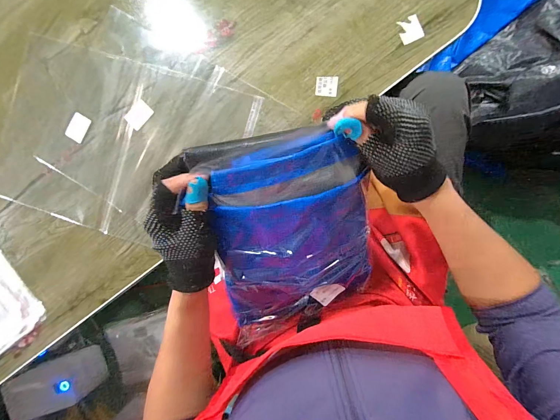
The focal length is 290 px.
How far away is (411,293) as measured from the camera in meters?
0.423

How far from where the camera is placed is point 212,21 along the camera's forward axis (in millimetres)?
439

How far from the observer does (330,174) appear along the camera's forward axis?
0.298m

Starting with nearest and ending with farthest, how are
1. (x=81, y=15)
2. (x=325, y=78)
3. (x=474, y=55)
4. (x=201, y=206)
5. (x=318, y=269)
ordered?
(x=201, y=206), (x=318, y=269), (x=325, y=78), (x=81, y=15), (x=474, y=55)

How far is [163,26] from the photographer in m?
0.443

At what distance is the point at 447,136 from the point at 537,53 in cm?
56.3

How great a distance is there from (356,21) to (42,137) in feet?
1.636

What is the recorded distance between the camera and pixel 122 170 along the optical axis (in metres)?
0.447

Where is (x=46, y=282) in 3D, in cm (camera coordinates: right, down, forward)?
(-35.9, 11.3, 44.8)

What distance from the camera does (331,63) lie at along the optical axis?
0.417 metres

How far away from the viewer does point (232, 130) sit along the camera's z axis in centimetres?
43.1

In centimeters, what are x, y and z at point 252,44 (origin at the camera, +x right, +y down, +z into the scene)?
(-3.9, -24.0, 43.4)

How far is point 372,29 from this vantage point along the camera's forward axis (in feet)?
1.353

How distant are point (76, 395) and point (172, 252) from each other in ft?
2.927

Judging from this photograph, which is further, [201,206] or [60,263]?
[60,263]

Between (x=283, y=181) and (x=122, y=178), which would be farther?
(x=122, y=178)

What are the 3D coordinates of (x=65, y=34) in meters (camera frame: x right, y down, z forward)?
(-0.330, -0.268, 0.463)

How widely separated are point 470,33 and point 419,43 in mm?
520

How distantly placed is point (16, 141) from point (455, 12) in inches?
26.43

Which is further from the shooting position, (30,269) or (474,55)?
(474,55)

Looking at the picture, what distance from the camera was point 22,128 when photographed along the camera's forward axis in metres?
0.458

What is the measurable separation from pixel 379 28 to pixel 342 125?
24.4 cm

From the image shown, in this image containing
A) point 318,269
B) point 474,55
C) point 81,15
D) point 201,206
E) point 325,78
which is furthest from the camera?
point 474,55
